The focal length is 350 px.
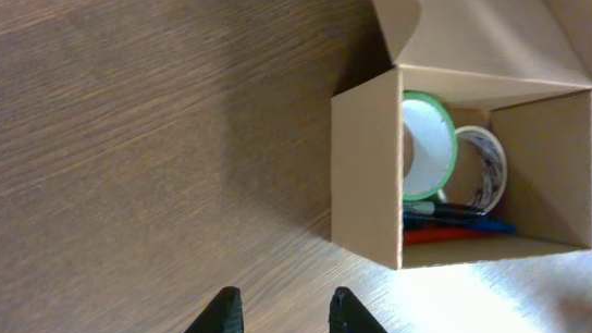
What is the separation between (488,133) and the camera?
35.6 centimetres

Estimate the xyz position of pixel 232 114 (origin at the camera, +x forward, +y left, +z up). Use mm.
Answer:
(297, 53, 43)

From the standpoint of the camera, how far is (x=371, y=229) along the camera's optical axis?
0.844 ft

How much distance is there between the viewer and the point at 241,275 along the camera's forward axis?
0.970 feet

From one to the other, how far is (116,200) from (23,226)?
6.4 cm

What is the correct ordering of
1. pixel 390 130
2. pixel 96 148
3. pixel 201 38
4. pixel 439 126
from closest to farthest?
1. pixel 390 130
2. pixel 96 148
3. pixel 201 38
4. pixel 439 126

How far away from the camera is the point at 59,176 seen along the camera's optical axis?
0.255 m

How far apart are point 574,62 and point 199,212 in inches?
13.29

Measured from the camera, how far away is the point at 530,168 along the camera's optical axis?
344 mm

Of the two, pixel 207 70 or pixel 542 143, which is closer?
pixel 207 70

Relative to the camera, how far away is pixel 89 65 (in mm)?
263

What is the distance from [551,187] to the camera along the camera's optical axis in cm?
32.4

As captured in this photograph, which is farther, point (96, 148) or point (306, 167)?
point (306, 167)

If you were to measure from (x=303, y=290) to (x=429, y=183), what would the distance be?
14.5 cm

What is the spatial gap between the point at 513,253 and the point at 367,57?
21.3 cm

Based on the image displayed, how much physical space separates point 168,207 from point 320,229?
133 mm

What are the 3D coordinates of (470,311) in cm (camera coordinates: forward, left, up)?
(37.4, -18.7, -15.6)

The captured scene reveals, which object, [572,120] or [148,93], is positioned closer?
[148,93]

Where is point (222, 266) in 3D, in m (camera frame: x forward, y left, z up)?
(0.291, 0.061, -0.083)

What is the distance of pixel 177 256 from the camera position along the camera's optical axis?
280mm

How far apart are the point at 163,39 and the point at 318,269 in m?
0.234

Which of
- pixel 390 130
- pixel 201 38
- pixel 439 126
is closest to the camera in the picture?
pixel 390 130

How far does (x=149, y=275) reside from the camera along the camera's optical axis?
0.895ft
